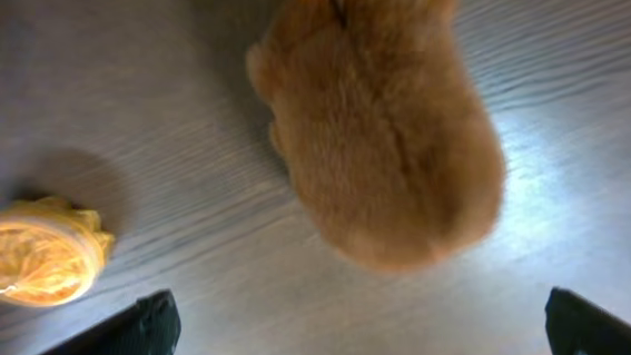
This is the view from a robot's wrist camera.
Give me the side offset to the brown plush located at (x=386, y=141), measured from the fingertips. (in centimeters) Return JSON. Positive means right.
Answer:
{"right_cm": 0.9}
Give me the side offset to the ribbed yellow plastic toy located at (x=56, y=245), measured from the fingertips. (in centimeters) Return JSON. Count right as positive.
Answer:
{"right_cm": -13.6}
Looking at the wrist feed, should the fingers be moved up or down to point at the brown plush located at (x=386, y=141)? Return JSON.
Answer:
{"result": "up"}
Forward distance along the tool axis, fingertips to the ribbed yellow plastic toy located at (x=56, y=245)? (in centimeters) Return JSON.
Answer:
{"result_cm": 6.3}
